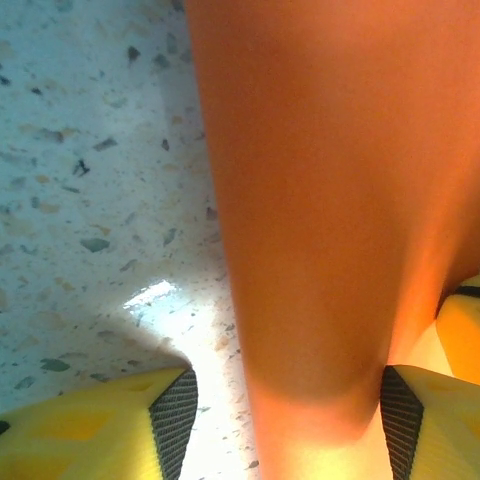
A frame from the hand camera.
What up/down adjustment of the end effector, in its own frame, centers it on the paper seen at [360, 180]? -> Shift 4.8 cm up.
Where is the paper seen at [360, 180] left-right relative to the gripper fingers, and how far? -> Around 1.5 cm right.
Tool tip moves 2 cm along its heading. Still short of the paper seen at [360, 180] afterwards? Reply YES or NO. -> NO.
